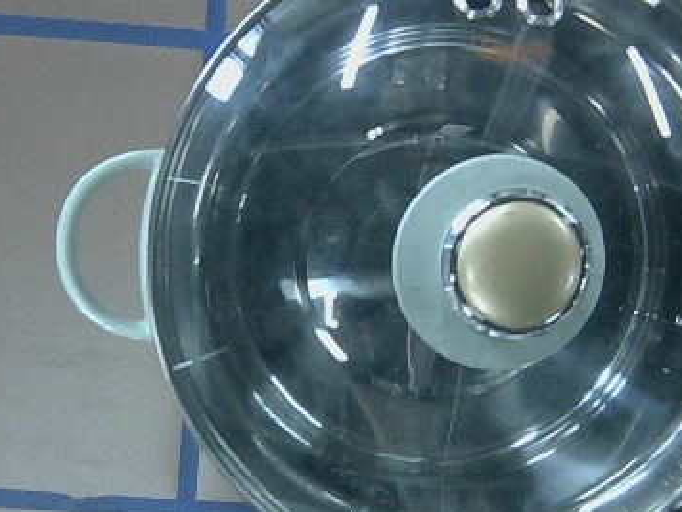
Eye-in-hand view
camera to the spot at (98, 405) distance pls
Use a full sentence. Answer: The spot at (98, 405) lies at roughly 17.6 in from the camera.
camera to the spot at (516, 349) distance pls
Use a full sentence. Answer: The spot at (516, 349) lies at roughly 11.0 in from the camera.
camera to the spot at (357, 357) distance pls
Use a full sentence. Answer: The spot at (357, 357) lies at roughly 15.6 in from the camera.
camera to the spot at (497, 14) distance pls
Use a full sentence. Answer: The spot at (497, 14) lies at roughly 13.7 in from the camera.
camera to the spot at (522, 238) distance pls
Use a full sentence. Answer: The spot at (522, 238) lies at roughly 10.3 in from the camera.
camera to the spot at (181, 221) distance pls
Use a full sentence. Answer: The spot at (181, 221) lies at roughly 12.7 in from the camera.
